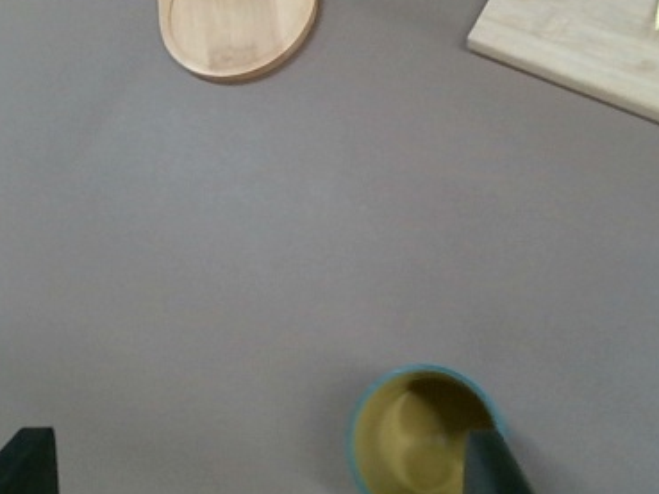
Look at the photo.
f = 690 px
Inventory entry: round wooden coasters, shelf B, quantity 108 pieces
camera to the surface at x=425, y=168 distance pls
50.3cm.

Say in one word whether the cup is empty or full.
Empty

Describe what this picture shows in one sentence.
A cup with a yellow inside and a blue rim sits on a grey surface near the dark gripper fingers, with a round wooden piece and a flat wooden board partly in view at the top.

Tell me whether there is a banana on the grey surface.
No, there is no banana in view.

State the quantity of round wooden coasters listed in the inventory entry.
108 pieces

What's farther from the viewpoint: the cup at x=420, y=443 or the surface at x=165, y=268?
The surface at x=165, y=268.

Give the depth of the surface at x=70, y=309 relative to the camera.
53.8cm.

